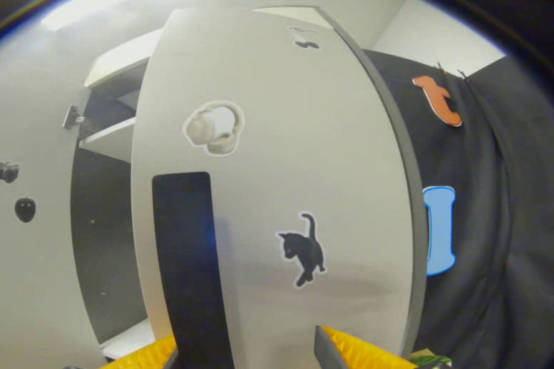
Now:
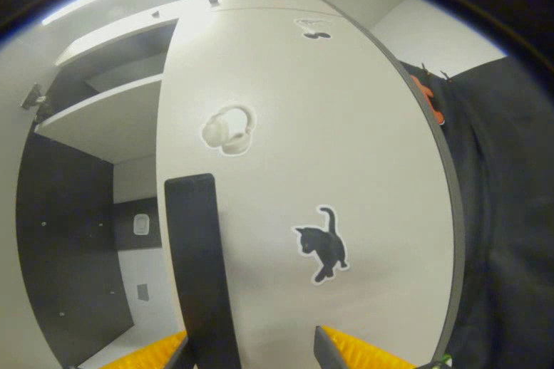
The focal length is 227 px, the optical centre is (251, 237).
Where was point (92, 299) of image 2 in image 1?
[131, 284]
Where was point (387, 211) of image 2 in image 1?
[354, 215]
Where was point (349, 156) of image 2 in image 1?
[322, 172]
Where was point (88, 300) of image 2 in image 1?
[128, 285]
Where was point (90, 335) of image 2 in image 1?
[127, 314]
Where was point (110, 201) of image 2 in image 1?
hidden
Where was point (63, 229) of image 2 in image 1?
[109, 225]
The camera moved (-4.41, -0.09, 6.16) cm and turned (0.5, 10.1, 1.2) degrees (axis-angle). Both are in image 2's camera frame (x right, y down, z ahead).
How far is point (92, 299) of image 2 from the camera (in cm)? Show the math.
Match in image 1: (131, 284)
Lens distortion: too large to triangulate
Estimated depth ≈ 33.0 cm
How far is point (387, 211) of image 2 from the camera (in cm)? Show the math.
Match in image 1: (354, 215)
Lens distortion: too large to triangulate
Estimated depth ≈ 15.2 cm
